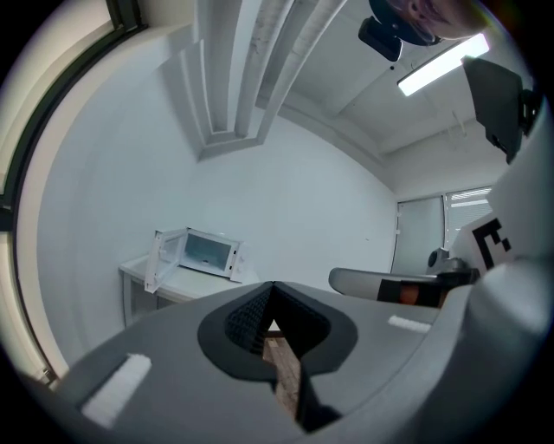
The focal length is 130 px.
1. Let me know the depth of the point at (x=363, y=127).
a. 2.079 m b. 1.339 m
a
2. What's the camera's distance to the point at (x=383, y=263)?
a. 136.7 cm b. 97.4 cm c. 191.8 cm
c
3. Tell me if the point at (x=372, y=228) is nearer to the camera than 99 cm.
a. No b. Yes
a
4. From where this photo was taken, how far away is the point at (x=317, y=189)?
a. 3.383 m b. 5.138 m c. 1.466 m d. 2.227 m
c
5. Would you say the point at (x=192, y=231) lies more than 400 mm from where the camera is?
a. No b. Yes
b
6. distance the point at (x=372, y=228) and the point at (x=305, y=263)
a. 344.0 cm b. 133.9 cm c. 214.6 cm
b
